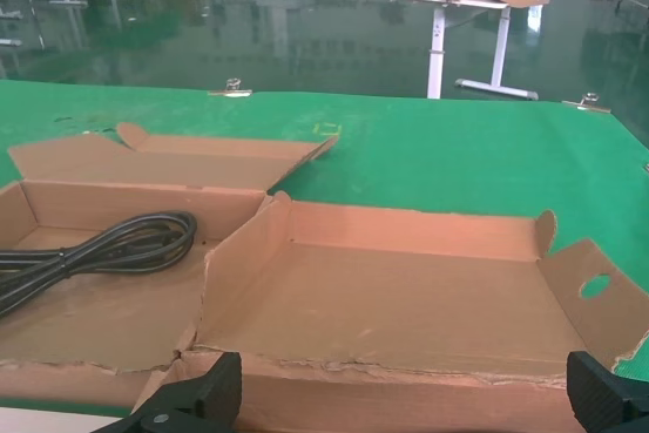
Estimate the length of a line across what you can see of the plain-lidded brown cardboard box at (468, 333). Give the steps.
Real size ≈ 24.8 cm
Opposite edges: (202, 316), (638, 345)
Apparent size = √((638 − 202)² + (345 − 316)²) = 437 px
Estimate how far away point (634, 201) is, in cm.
48.9
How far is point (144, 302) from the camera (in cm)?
35.3
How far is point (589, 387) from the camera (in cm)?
12.7
